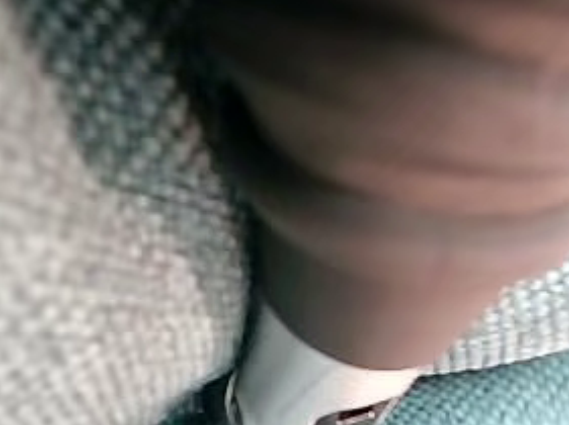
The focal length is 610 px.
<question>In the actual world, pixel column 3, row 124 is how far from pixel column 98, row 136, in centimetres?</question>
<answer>1 cm</answer>
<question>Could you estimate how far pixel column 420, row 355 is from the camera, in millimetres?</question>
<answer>68 mm</answer>
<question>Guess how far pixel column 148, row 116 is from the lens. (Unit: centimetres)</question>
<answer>7 cm</answer>
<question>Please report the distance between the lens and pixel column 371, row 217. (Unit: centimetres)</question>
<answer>6 cm</answer>
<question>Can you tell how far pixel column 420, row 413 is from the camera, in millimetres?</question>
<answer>88 mm</answer>
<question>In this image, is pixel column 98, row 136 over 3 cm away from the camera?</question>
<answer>Yes</answer>
